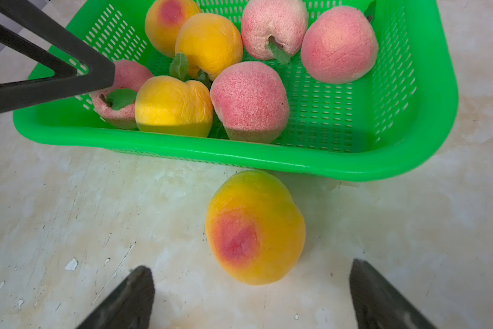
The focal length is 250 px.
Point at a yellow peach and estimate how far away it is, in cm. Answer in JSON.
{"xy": [255, 229], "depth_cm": 16.9}
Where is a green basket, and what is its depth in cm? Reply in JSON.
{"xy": [365, 128], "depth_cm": 25.8}
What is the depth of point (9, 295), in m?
0.255
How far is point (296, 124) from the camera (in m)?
0.280
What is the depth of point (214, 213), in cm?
18.4
